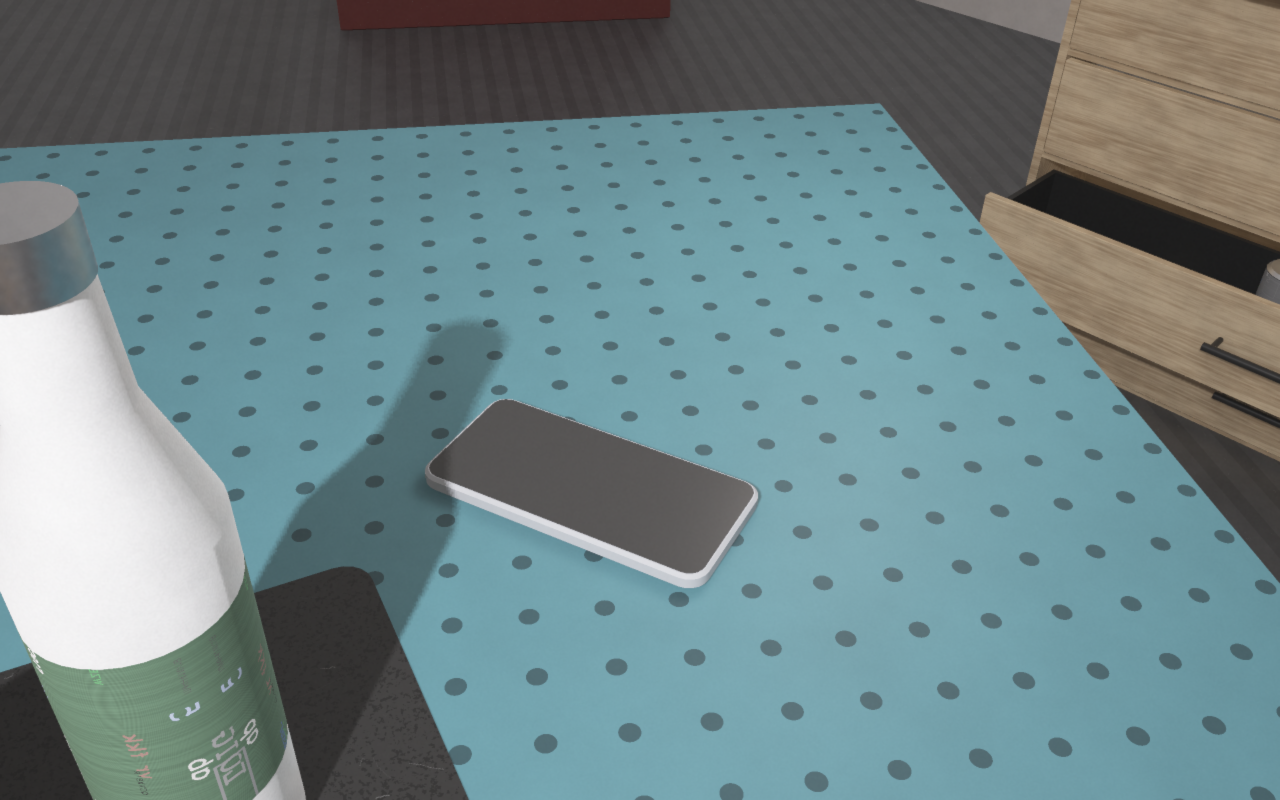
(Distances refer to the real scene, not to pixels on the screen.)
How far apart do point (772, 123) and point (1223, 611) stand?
0.50 metres

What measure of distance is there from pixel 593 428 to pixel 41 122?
2.33 metres

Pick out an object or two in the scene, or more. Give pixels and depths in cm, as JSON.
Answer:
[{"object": "bottle", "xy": [121, 543], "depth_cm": 28.5}]

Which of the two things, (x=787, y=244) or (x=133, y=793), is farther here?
(x=787, y=244)

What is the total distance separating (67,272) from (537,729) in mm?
244

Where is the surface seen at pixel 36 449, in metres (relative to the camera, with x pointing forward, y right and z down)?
(0.274, -0.142, 0.012)

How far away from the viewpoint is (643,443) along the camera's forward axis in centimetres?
56.0

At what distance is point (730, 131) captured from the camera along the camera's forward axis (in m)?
0.85

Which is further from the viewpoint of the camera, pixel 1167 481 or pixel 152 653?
pixel 1167 481

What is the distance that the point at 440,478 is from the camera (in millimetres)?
524

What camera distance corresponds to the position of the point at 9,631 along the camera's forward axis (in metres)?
0.46

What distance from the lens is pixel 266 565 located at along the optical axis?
0.49m

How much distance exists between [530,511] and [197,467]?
0.21 m

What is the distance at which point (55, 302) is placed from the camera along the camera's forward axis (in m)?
0.26

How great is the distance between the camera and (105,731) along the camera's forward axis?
316 millimetres

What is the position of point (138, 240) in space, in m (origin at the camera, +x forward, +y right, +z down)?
(0.703, -0.303, -0.096)

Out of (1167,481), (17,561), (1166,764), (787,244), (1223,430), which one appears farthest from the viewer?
(1223,430)

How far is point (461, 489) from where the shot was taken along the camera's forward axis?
520 millimetres
